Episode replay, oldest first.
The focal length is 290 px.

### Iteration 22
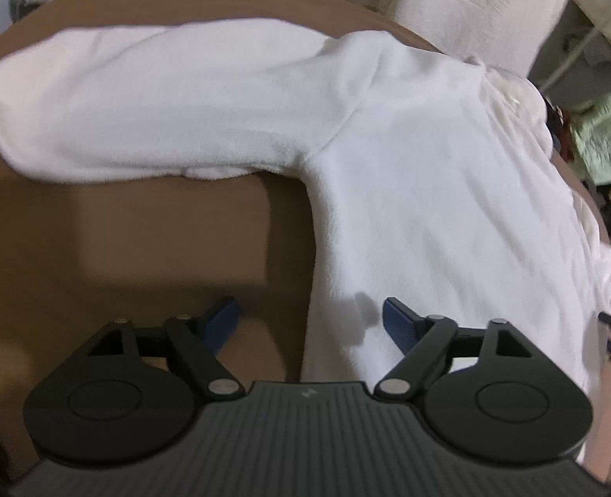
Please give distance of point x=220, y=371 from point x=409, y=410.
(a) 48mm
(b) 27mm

(a) 48mm

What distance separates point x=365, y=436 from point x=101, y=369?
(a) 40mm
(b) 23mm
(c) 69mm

(c) 69mm

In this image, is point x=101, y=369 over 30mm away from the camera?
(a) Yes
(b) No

(a) Yes


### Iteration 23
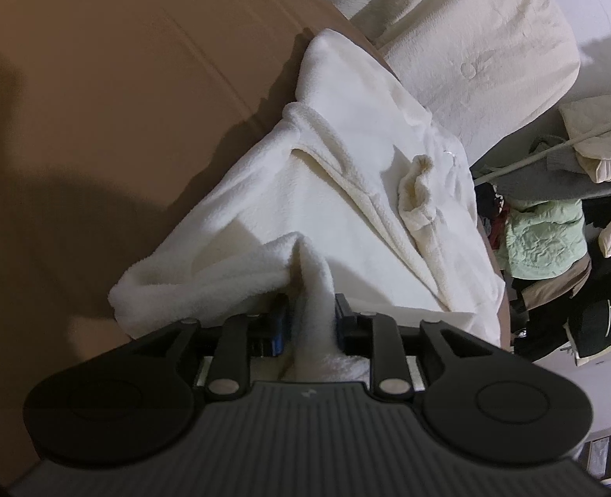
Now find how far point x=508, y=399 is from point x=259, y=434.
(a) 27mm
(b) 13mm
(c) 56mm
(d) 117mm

(c) 56mm

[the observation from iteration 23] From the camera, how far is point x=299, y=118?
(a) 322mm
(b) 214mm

(b) 214mm

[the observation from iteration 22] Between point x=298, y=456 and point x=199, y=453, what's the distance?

19mm

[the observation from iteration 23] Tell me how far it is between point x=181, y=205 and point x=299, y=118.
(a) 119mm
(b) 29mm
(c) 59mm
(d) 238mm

(a) 119mm

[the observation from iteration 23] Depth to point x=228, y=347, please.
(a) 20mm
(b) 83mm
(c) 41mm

(b) 83mm

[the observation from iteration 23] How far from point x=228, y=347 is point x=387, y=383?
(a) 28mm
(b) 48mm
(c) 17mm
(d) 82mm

(b) 48mm

